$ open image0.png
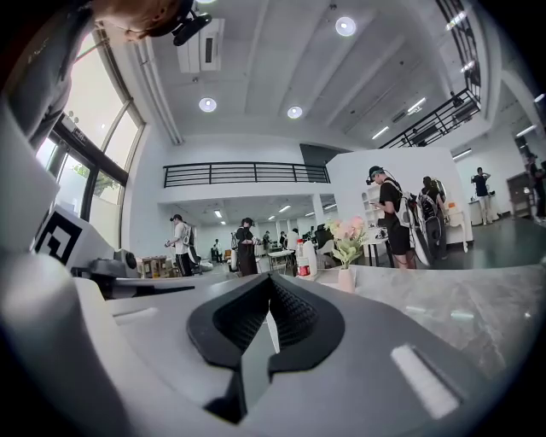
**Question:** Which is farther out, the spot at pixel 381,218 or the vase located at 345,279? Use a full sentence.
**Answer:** Seen from the camera, of the spot at pixel 381,218 and the vase located at 345,279 the further one is the spot at pixel 381,218.

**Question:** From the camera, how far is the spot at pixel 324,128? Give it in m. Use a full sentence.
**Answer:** The photo places the spot at pixel 324,128 at a depth of 5.35 m.

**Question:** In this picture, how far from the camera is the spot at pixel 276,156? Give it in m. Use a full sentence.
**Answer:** In camera coordinates, the spot at pixel 276,156 has a depth of 4.63 m.

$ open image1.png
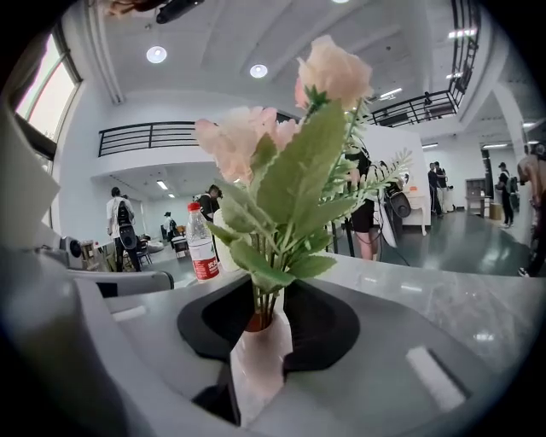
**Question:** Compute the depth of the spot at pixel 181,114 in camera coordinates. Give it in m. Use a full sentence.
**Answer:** Looking through the camera, the spot at pixel 181,114 is about 2.69 m away.

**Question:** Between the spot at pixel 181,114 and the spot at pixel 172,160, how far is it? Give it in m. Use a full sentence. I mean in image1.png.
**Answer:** The direct distance between the spot at pixel 172,160 and the spot at pixel 181,114 works out to 1.58 m.

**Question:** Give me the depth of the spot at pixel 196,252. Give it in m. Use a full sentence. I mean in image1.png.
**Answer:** The distance between the camera and the spot at pixel 196,252 comes out to 0.27 m.

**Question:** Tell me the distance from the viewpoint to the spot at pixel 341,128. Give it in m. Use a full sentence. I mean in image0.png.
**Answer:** Relative to the camera, the spot at pixel 341,128 sits at a depth of 5.32 m.

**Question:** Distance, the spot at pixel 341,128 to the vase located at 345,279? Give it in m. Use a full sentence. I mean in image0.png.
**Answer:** The Euclidean distance from the spot at pixel 341,128 to the vase located at 345,279 measures 7.45 m.

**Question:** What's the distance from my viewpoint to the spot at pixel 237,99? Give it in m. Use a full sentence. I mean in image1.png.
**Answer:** The spot at pixel 237,99 has a depth from the camera of 3.51 m.

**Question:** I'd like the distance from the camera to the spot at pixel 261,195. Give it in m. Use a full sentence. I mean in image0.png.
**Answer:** In camera coordinates, the spot at pixel 261,195 has a depth of 3.95 m.

